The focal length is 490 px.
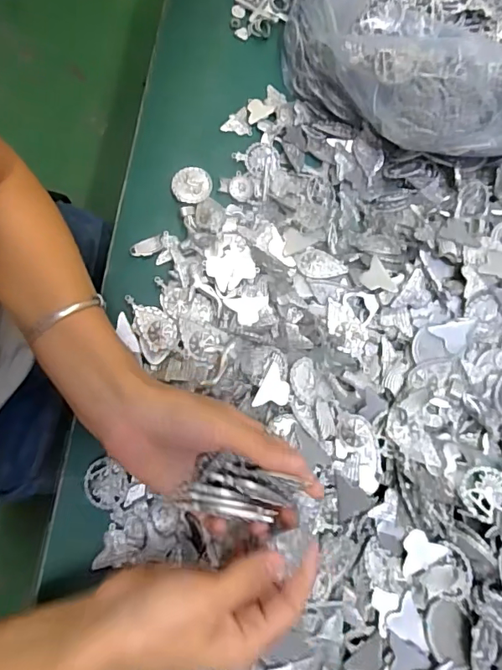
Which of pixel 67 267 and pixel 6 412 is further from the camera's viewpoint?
pixel 6 412

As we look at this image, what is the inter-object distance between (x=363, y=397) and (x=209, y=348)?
0.122 metres

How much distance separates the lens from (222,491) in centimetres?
33.6

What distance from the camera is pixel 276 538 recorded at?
335 mm

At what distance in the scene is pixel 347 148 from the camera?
0.466m

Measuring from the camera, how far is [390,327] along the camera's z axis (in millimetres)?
419

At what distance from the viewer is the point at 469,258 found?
41.8 cm

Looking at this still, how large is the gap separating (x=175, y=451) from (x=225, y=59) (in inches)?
15.02

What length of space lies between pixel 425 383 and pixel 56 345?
0.270m

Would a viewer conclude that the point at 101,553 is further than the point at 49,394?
No

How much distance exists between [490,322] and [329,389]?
13.6 cm

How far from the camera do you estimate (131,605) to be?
0.297 metres

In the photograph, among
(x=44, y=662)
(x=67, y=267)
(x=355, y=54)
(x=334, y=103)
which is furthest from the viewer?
(x=334, y=103)

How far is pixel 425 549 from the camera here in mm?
401

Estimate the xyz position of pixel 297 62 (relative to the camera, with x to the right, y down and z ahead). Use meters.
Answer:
(0.046, -0.279, 0.454)

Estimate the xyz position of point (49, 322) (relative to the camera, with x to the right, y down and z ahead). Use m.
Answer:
(-0.136, -0.013, 0.320)

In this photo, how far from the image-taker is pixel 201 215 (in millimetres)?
422

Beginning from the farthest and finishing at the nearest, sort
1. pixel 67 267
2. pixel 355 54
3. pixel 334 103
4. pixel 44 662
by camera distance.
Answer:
pixel 334 103
pixel 355 54
pixel 67 267
pixel 44 662

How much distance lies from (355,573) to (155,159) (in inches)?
14.57

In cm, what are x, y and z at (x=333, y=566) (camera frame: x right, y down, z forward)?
(5.4, 15.5, 41.0)

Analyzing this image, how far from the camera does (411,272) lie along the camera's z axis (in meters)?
0.407

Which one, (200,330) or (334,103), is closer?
(200,330)

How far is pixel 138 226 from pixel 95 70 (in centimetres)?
94.8
